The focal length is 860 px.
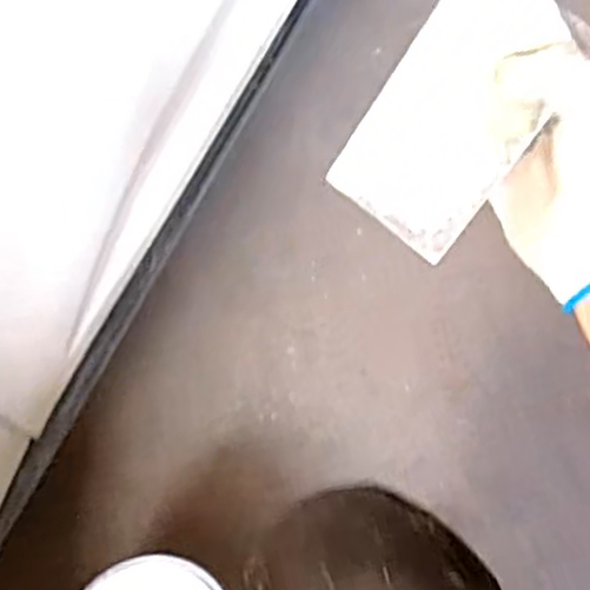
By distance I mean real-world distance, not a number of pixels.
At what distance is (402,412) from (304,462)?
4.84 inches

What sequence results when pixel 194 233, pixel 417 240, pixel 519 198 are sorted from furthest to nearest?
pixel 194 233, pixel 417 240, pixel 519 198

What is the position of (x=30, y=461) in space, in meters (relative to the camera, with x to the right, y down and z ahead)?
(-0.225, 0.142, 0.738)

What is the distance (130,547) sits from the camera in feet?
3.043

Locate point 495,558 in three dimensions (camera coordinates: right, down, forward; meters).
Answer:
(0.205, 0.270, 0.851)

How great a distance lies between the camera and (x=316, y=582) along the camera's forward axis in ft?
1.310

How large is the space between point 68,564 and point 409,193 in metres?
0.644

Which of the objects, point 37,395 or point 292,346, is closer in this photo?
point 37,395

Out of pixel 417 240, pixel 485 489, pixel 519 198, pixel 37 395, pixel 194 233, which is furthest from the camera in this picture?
pixel 194 233

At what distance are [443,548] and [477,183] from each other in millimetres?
193

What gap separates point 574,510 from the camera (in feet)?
2.805

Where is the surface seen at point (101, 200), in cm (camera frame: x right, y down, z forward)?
(-15.5, -7.5, 71.6)

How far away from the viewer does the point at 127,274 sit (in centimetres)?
80.0

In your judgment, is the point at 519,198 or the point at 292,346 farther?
the point at 292,346

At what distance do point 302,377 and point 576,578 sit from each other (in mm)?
375

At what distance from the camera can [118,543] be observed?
0.928m

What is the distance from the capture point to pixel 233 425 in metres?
0.986

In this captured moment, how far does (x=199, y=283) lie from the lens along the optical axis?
1.048 meters

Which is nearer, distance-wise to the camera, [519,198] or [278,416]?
[519,198]

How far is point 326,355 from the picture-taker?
1.008 m

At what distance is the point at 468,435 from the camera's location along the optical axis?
0.925 metres

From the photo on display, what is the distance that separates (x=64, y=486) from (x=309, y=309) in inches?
13.52

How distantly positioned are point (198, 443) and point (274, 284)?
0.693 ft
